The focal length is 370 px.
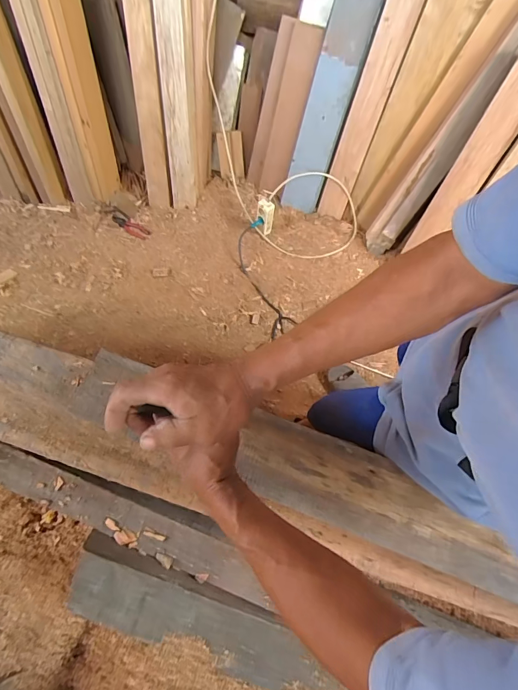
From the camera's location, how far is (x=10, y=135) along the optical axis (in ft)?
4.13

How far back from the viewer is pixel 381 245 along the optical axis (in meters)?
1.44

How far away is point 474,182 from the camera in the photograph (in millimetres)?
1118

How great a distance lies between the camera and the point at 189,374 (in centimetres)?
33.8

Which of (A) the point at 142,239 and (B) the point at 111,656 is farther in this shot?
(A) the point at 142,239

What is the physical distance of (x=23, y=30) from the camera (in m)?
1.05

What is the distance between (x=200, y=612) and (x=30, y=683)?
1.340 feet

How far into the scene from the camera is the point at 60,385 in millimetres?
642

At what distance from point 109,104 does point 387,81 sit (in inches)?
38.61

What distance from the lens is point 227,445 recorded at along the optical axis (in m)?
0.39

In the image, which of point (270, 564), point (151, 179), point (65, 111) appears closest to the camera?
point (270, 564)

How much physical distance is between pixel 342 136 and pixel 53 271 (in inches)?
46.72

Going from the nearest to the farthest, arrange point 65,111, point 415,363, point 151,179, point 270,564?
1. point 270,564
2. point 415,363
3. point 65,111
4. point 151,179

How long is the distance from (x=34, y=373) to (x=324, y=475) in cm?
53.0

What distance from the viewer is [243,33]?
1300 millimetres

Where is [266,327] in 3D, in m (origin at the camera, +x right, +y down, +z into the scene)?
(0.027, -0.065, 1.342)

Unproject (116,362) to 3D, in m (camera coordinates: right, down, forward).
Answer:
(-0.227, 0.027, 0.579)

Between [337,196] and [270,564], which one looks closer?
[270,564]

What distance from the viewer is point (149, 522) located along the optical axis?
2.361 ft

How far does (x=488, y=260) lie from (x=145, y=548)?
74.8cm

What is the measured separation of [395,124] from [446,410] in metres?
1.21

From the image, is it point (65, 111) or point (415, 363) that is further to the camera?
point (65, 111)

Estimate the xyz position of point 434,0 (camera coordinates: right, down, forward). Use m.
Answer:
(0.487, -0.959, 1.015)
